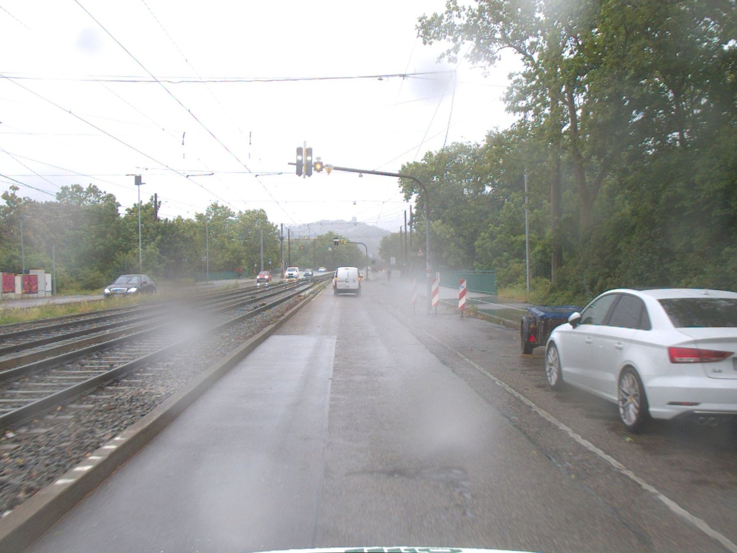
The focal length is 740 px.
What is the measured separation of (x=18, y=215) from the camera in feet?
218

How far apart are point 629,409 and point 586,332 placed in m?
1.56

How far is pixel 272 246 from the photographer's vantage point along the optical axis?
3118 cm

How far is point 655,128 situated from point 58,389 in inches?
816

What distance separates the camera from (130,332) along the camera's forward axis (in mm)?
18529

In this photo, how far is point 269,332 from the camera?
1711cm

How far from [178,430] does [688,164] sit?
16249mm

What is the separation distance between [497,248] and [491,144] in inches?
674

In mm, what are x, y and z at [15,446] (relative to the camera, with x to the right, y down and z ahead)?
(-3079, 1417, 6486)

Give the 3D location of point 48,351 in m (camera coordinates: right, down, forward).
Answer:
(-5.85, 1.31, 13.58)

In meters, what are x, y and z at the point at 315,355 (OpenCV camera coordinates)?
(-0.95, 1.36, 13.42)

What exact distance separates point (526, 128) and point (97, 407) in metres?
24.0

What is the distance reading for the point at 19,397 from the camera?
30.6 feet

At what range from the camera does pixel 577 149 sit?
2800 centimetres

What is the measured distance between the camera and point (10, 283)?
42.0 m

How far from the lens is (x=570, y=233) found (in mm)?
32674

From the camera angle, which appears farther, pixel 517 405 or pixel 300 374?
pixel 300 374

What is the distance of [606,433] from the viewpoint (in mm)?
7371

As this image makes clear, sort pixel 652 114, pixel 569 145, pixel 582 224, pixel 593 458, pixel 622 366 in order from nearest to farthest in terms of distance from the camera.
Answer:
pixel 593 458 → pixel 622 366 → pixel 652 114 → pixel 569 145 → pixel 582 224

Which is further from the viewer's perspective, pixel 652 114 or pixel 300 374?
pixel 652 114

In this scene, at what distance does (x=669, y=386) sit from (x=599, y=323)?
6.12ft

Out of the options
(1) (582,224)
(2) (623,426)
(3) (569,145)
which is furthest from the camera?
(1) (582,224)

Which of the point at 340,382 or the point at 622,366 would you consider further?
the point at 340,382
